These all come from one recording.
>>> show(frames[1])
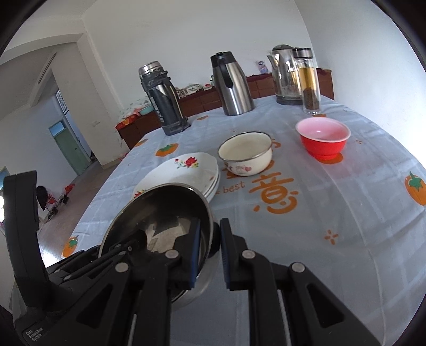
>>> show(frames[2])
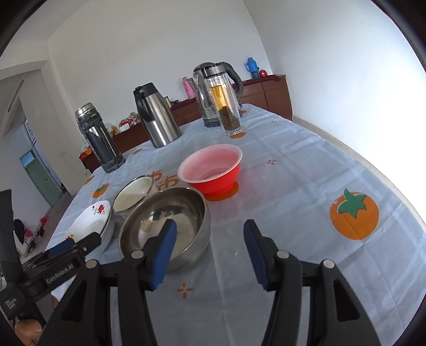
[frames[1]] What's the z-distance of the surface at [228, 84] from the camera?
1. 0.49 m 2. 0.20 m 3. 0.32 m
1.
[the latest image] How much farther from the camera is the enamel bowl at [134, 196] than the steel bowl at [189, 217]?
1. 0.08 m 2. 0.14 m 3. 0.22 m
2.
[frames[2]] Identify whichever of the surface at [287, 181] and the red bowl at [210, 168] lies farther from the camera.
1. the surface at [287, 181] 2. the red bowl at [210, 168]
2.
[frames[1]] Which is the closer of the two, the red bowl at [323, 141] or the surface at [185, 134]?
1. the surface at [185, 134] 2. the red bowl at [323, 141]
2.
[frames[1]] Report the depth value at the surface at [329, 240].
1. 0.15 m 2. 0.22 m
1.
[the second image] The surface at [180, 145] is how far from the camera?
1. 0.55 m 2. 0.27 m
1.
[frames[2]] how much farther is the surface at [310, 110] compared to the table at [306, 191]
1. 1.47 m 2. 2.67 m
1.
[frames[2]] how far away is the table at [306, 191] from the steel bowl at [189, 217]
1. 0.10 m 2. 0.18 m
2.
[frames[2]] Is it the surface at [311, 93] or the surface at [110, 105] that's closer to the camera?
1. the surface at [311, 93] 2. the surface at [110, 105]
1.
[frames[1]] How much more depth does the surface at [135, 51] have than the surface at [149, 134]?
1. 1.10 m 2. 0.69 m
1.
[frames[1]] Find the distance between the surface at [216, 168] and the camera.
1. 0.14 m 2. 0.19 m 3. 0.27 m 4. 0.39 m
3.
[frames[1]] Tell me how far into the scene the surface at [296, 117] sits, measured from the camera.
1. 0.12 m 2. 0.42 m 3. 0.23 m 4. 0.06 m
2.
